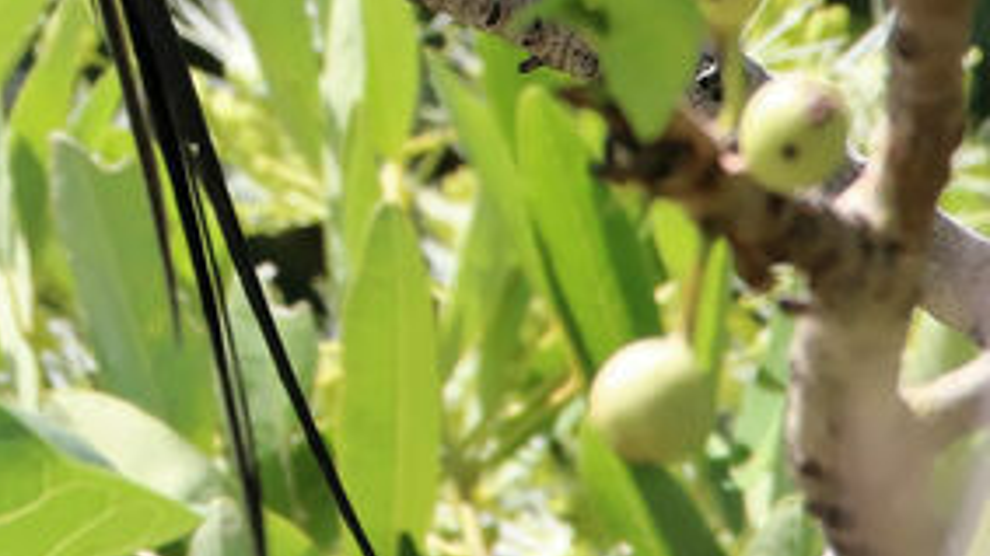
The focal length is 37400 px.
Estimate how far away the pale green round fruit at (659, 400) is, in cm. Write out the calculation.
Edges: (652, 337), (652, 465)
True size ≈ 2.2 cm
Apparent size = 465 − 337 = 128 px
Distance = focal length × true size / apparent size = 37400 × 2.2 / 128 = 642.8 cm
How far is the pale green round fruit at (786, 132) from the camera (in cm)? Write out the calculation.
Edges: (793, 71), (793, 194)
True size ≈ 2.0 cm
Apparent size = 194 − 71 = 123 px
Distance = focal length × true size / apparent size = 37400 × 2.0 / 123 = 608.1 cm
